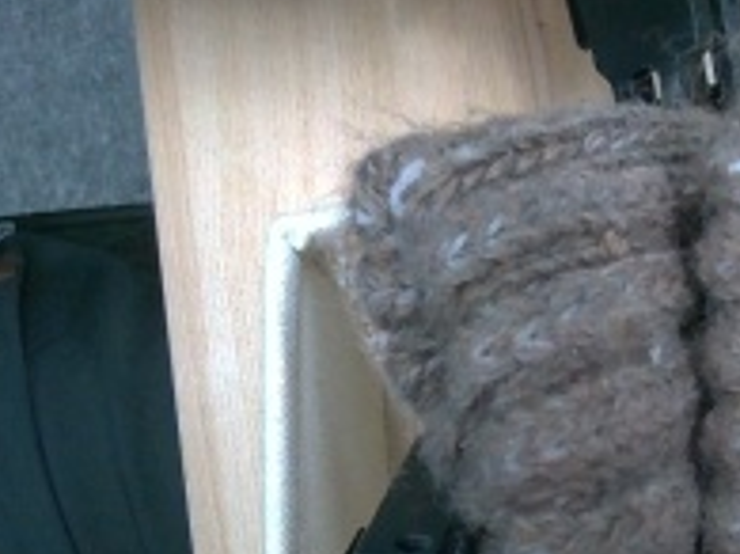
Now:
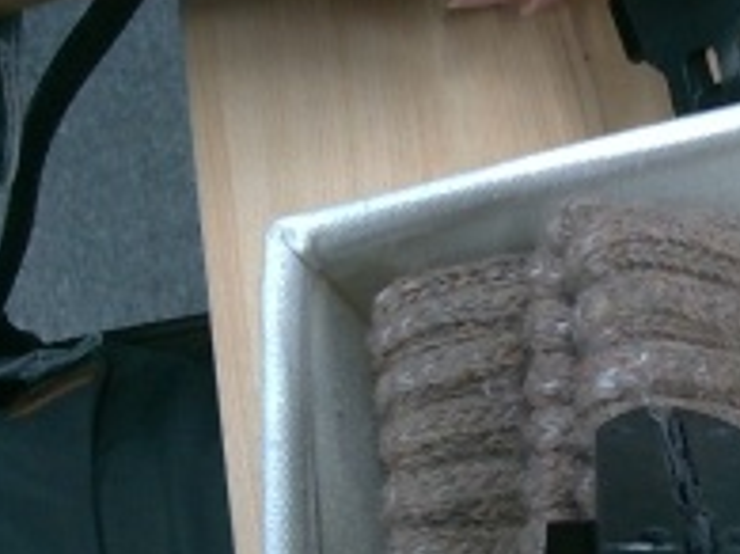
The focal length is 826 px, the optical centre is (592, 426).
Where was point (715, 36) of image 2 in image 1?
[659, 63]
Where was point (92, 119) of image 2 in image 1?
out of view
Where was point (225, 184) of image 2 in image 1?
[175, 114]
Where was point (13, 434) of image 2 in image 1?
out of view
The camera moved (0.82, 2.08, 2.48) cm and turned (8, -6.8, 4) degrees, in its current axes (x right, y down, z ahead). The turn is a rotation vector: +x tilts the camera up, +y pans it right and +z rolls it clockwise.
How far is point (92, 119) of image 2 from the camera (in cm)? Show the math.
Match in image 1: out of view, so can't triangulate
Depth by eye ≈ 87.7 cm
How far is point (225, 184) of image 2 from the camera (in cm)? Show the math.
Match in image 1: (175, 114)
Lens distortion: small
Without the rotation = (175, 114) rotated by (-8, 6.8, -4) degrees = (290, 276)
Shift in y = 276 − 184 = 92 px
Pixels from centre = 276 − 426 = -150 px
Depth = (focal length × move down − pixels from centre × move ahead) / shift = (826 × 2.08 − (-150) × 2.48) / 92 = (1718.08 − (-372)) / 92 = 2090.08 / 92 = 22.7 cm
